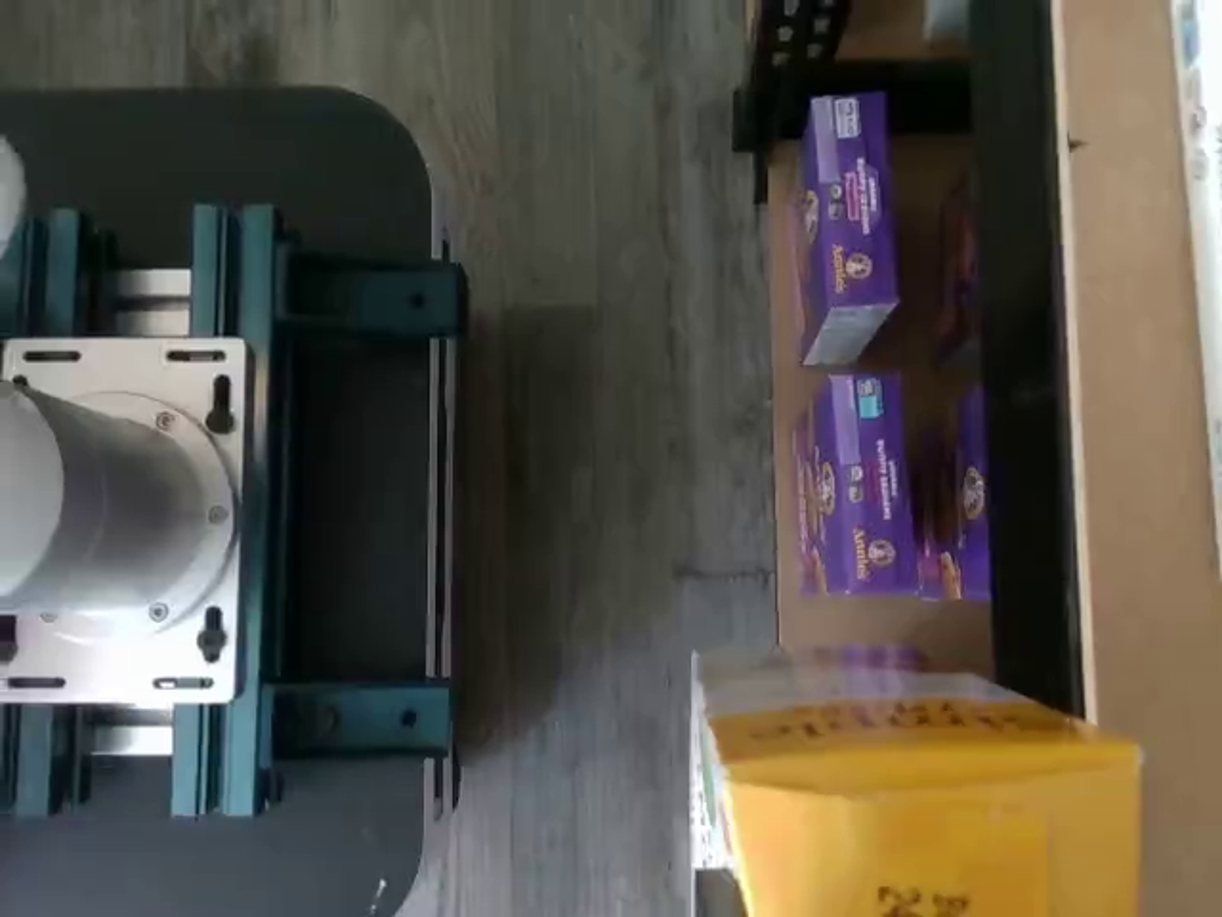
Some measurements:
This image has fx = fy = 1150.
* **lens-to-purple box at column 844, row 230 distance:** 748 millimeters.
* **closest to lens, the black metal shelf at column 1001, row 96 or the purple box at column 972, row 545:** The black metal shelf.
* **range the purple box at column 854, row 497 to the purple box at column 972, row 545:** 94 millimeters.
